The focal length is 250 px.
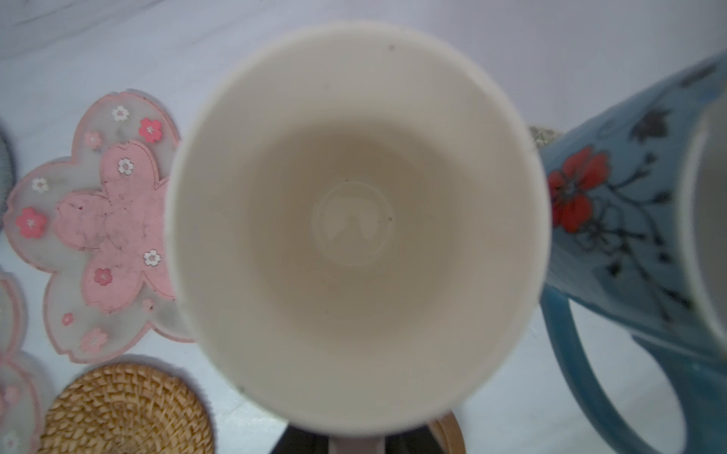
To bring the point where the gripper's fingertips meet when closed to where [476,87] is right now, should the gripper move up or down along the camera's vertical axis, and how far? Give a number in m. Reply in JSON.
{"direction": "up", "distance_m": 0.076}

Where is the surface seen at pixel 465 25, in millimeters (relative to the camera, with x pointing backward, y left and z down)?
(-166, -73, -115)

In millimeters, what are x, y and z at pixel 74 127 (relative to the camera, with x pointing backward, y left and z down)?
(-162, 179, -52)

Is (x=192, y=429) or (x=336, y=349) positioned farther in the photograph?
(x=192, y=429)

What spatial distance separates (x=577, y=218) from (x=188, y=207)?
0.107 meters

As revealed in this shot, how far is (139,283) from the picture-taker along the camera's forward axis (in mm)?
159

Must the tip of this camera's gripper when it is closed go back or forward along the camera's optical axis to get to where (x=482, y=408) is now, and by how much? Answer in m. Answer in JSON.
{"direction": "forward", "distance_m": 0.067}

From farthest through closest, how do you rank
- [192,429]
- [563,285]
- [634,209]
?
1. [192,429]
2. [563,285]
3. [634,209]

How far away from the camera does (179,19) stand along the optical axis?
165 millimetres

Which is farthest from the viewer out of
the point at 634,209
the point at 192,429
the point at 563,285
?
the point at 192,429

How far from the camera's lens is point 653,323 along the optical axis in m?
0.065

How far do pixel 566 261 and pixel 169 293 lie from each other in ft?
0.665

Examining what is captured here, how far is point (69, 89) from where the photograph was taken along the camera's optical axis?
0.163 metres

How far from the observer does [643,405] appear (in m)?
0.163

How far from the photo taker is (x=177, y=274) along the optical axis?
5.3 cm

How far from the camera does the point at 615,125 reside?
0.072m

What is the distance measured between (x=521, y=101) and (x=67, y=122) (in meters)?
0.293

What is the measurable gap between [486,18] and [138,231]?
0.258m

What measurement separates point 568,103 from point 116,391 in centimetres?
33.2

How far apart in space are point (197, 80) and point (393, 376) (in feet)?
0.627

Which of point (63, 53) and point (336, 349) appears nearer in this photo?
point (336, 349)

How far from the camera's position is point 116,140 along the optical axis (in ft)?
0.530

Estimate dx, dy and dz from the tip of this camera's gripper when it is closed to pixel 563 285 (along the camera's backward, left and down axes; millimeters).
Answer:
(0, -78, -26)

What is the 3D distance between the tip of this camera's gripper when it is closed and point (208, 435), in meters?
0.133

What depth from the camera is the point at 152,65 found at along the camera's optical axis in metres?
0.164

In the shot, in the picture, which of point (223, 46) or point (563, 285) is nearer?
point (563, 285)

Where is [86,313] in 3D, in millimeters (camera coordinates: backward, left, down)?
(-158, 166, 58)
